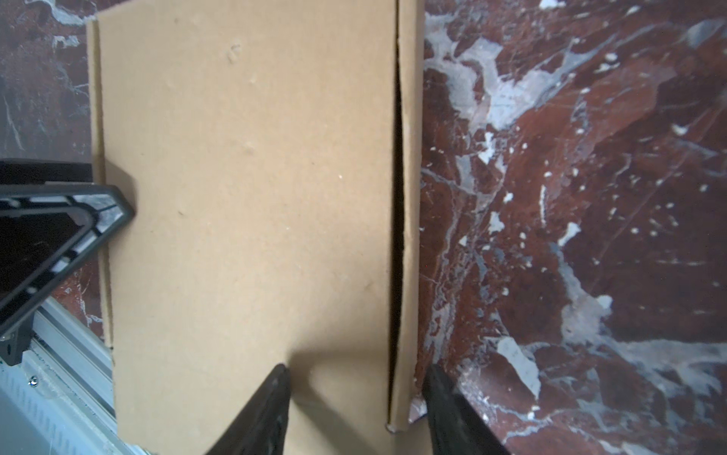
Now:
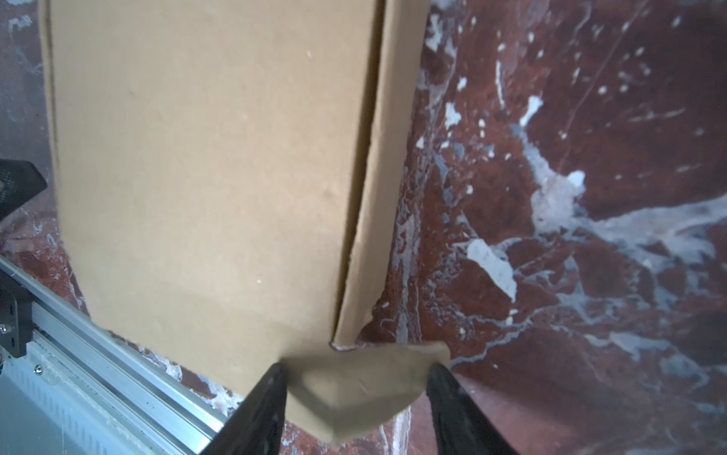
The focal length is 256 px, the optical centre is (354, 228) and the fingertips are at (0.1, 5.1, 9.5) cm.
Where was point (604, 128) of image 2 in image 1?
[633, 263]
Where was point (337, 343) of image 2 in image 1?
[393, 425]
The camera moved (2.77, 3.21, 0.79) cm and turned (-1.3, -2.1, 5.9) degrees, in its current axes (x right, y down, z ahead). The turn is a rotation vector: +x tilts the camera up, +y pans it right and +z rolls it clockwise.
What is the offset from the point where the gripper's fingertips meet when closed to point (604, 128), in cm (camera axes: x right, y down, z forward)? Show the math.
Same point in image 1: (633, 263)
Lens distortion: small, but non-square pixels can throw off triangulation
Estimated depth ≈ 9.1 cm
Right of the camera ≈ 8.9 cm
Down from the camera ≈ -3.3 cm
Offset = (right, down, depth) − fingertips = (8.9, -3.3, 9.1) − (0.1, 5.1, 9.5) = (8.8, -8.4, -0.4) cm
Would the fingertips close on that exact spot? no
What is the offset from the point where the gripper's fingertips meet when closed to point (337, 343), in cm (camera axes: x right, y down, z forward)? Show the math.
Same point in image 1: (393, 425)
Lens distortion: small, but non-square pixels can throw off triangulation
Estimated depth ≈ 8.7 cm
Right of the camera ≈ -0.6 cm
Down from the camera ≈ 3.6 cm
Offset = (right, down, depth) − fingertips = (-0.6, 3.6, 8.7) − (0.1, 5.1, 9.5) = (-0.7, -1.5, -0.8) cm
Would the fingertips close on that exact spot? maybe
